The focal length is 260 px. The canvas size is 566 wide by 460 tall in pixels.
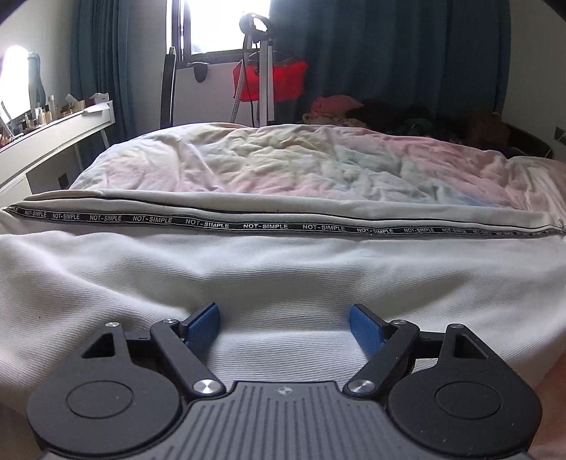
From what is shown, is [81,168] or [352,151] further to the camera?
[81,168]

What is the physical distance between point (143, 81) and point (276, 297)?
6.497ft

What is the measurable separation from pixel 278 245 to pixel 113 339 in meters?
0.15

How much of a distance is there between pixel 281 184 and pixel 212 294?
257mm

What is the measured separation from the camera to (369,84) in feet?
4.64

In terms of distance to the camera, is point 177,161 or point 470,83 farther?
point 470,83

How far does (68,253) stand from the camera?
0.16 metres

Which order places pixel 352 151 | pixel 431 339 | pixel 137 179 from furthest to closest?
pixel 352 151
pixel 137 179
pixel 431 339

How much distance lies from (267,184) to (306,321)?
0.873ft

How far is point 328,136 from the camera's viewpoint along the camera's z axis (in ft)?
1.77

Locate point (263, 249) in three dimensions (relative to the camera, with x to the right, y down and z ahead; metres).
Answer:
(-0.019, 0.002, 0.207)

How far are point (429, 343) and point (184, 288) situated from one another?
0.14 metres

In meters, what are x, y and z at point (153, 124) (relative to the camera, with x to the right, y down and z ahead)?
(-0.963, -0.890, 1.585)

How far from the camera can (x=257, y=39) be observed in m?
0.83

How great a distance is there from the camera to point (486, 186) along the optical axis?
1.438 ft

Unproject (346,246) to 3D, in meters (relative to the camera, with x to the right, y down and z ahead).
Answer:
(0.050, -0.001, 0.221)

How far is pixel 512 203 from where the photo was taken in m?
0.41

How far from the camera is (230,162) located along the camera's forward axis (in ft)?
1.40

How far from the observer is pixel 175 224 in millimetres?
236

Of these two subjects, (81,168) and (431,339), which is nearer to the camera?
(431,339)

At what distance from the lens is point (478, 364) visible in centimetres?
6.0

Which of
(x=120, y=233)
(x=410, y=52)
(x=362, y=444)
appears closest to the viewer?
(x=362, y=444)

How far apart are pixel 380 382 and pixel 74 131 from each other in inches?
64.62
